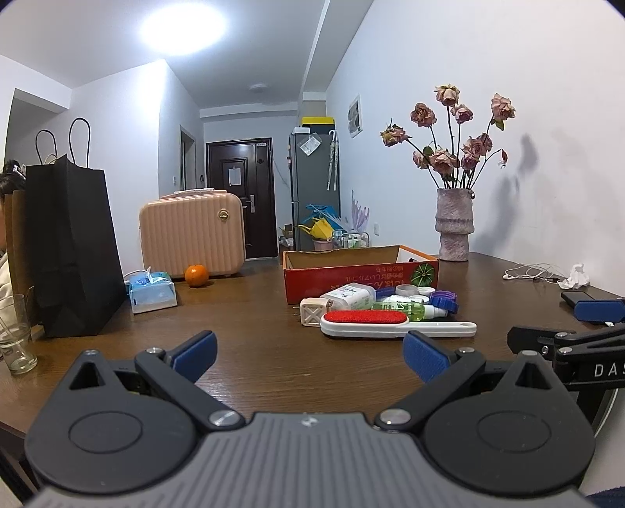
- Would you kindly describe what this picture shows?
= A robot gripper faces a brown wooden table holding a red box, assorted small items, a pinkish case, a black bag and a vase of flowers, with a dark door in the background.
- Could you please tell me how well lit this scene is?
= Brightly lit indoors
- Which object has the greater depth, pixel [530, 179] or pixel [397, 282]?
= pixel [530, 179]
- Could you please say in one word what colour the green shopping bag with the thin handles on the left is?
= Black
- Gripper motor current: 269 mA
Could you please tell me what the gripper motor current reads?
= 269 mA
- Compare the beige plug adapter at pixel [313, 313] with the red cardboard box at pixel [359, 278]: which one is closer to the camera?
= beige plug adapter
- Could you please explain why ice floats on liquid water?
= Ice floats because it is less dense than liquid water.
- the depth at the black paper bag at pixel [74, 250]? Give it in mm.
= 381
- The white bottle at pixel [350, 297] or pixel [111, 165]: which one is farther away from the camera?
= pixel [111, 165]
